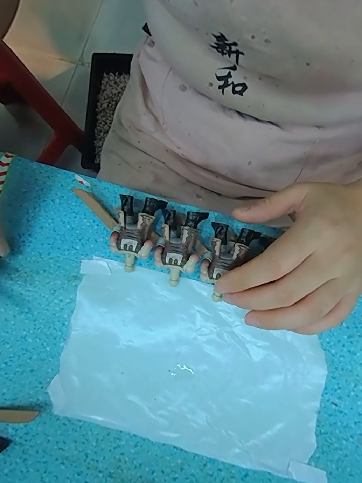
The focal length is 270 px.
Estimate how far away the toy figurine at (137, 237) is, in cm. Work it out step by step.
Edges: (133, 197), (124, 267)
Physical size ≈ 5.7 cm
Apparent size = √((133 − 124)² + (267 − 197)²) = 71 px
Distance from the camera = focal length × physical size / apparent size = 270 × 5.7 / 71 = 21.7 cm
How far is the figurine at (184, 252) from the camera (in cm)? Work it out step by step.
Edges: (188, 211), (174, 286)
Physical size ≈ 6.1 cm
Apparent size = √((188 − 174)² + (286 − 211)²) = 76 px
Distance from the camera = focal length × physical size / apparent size = 270 × 6.1 / 76 = 21.7 cm
